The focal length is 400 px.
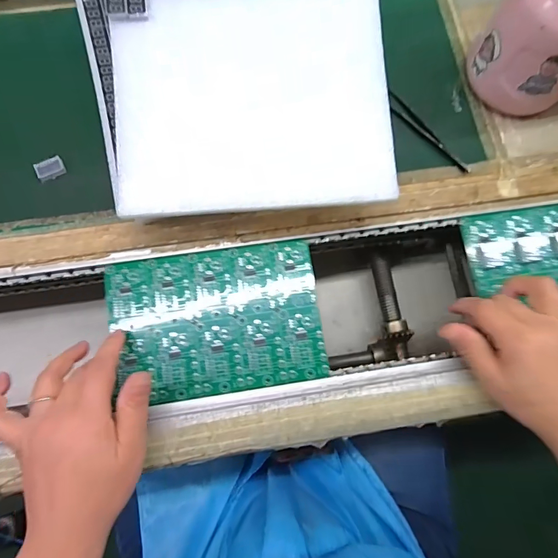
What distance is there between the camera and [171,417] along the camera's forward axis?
0.324 meters

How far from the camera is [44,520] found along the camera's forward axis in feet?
0.856

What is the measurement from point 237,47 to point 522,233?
0.307 metres

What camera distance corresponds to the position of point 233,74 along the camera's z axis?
1.062 ft

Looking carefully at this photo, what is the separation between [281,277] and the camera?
36.1 centimetres

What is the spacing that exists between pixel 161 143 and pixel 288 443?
25.6 centimetres

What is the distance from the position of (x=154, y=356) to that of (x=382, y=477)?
33.8 centimetres

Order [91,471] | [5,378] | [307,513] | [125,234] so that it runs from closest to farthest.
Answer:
1. [91,471]
2. [5,378]
3. [125,234]
4. [307,513]

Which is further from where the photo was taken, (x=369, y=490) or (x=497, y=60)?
(x=369, y=490)

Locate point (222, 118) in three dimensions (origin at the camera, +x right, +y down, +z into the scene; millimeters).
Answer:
(-45, -128, 318)

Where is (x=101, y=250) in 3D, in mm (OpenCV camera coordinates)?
(-158, -25, 354)

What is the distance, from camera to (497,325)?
309 mm

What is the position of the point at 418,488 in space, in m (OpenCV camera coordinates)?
(0.176, 0.265, 0.505)

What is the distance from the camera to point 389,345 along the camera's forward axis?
0.421 m

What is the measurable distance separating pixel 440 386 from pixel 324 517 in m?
0.213

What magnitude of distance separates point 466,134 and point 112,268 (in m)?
0.358

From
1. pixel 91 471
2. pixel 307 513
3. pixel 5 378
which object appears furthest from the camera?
pixel 307 513

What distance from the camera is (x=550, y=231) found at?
0.380m

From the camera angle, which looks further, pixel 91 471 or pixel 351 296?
pixel 351 296

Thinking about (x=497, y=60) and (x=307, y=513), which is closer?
(x=497, y=60)

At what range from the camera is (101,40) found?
1.071ft

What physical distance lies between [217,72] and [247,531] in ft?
1.485

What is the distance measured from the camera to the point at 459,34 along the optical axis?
42.1 cm
